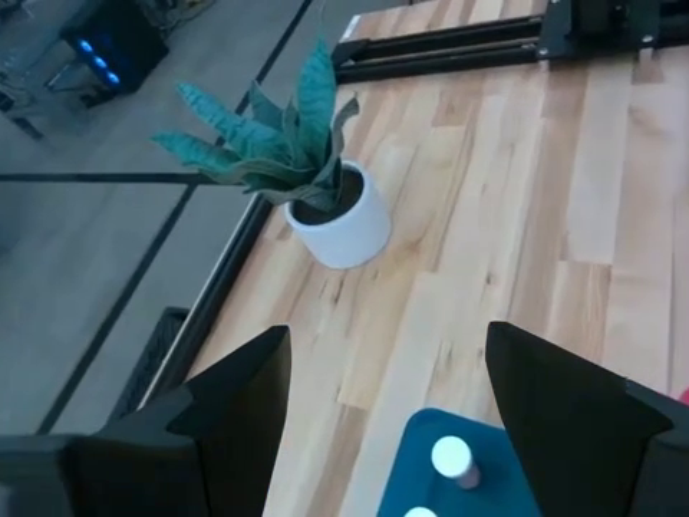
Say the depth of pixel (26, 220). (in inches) It's 108.5 in away.
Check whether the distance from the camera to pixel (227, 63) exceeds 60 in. yes
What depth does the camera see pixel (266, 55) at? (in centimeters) Its depth is about 279.0 cm.
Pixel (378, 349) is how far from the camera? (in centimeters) Looks like 45.0 cm.
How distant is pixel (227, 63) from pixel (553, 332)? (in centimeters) Around 298.4 cm.
